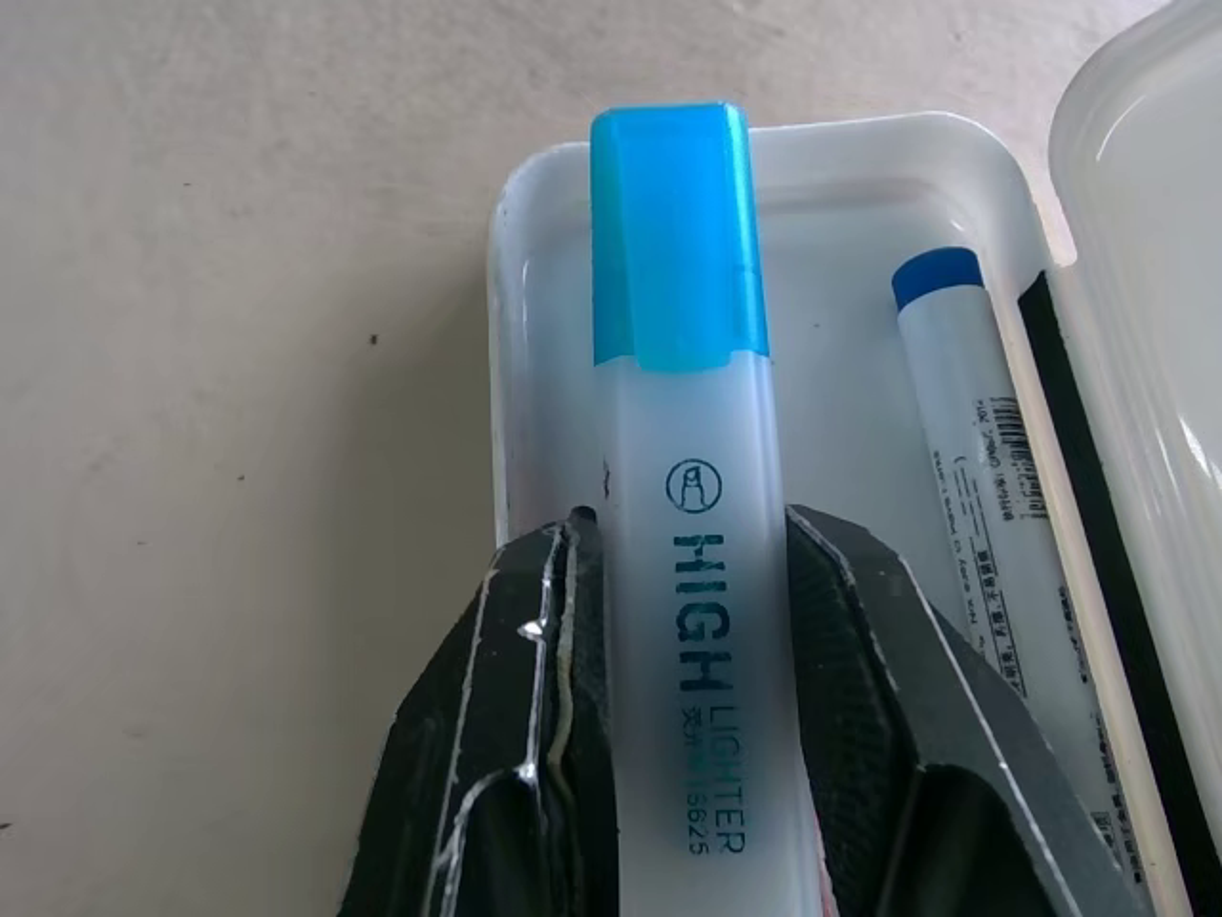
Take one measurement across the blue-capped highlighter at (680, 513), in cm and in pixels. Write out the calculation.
Physical span ≈ 2.2 cm
Endpoints: (600, 518), (783, 508)
Apparent span = √((783 - 600)² + (518 - 508)²) = 183 px
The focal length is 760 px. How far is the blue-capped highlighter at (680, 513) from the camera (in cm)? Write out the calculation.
Distance from the camera = focal length · physical span / apparent span = 760 · 2.2 / 183 = 9.1 cm
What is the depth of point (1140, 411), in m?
0.098
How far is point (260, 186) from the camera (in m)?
0.146
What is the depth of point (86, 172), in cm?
14.9
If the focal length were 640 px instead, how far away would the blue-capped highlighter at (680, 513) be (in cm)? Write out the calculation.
Distance from the camera = focal length · physical span / apparent span = 640 · 2.2 / 183 = 7.7 cm
